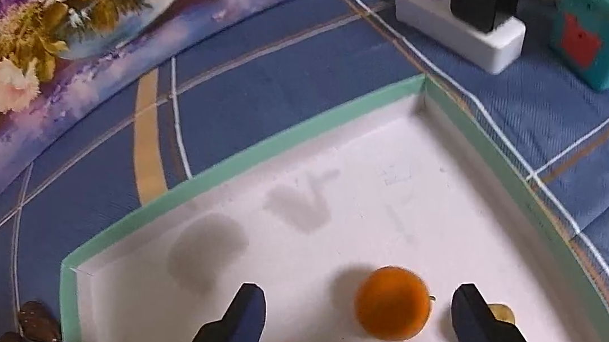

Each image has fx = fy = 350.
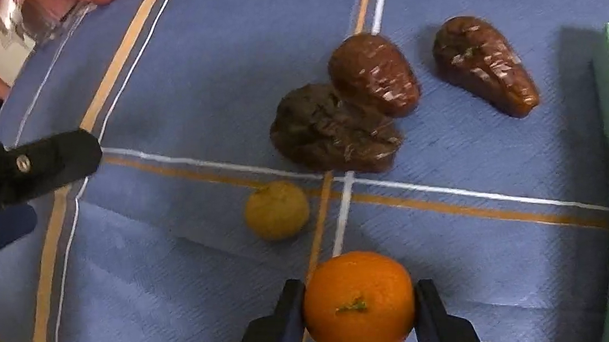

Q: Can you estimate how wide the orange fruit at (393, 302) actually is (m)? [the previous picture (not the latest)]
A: 0.036 m
